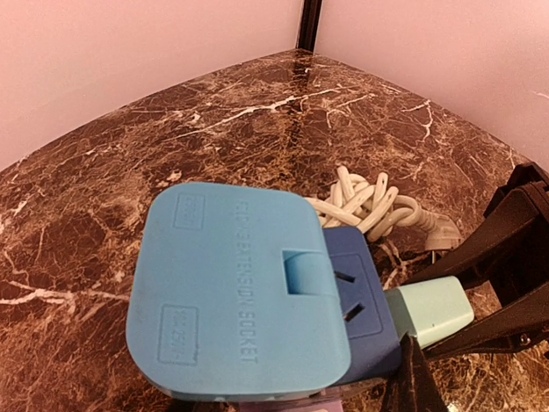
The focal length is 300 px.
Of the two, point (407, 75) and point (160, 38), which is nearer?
point (160, 38)

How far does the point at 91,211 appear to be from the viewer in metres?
0.22

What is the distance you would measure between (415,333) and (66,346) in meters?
0.19

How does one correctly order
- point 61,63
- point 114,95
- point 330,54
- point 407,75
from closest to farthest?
point 61,63 < point 114,95 < point 407,75 < point 330,54

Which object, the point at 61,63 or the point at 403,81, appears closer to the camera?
the point at 61,63

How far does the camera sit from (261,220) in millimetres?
85

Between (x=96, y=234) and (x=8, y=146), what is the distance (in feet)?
0.66

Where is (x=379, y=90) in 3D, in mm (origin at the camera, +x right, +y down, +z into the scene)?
(178, -195, 467)

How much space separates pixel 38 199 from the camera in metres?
0.22

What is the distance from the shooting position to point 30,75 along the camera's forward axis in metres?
0.24

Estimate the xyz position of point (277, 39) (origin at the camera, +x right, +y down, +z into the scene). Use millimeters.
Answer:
(7, -324, 525)

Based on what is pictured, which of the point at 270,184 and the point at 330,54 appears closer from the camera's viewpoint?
the point at 270,184

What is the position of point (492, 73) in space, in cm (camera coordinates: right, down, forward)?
(41.4, -25.1, 43.0)

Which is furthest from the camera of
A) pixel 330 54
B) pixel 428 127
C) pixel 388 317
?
pixel 330 54

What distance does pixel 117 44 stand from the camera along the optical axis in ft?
1.00

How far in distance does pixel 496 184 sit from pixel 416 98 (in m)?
0.23

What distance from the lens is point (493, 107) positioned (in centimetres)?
46.1

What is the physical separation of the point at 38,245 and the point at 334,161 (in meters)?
0.29

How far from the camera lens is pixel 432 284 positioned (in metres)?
0.11

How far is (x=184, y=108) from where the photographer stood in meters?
0.35

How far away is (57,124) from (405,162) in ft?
1.38

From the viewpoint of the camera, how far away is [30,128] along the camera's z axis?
0.27 m

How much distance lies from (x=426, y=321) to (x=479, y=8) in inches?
23.42
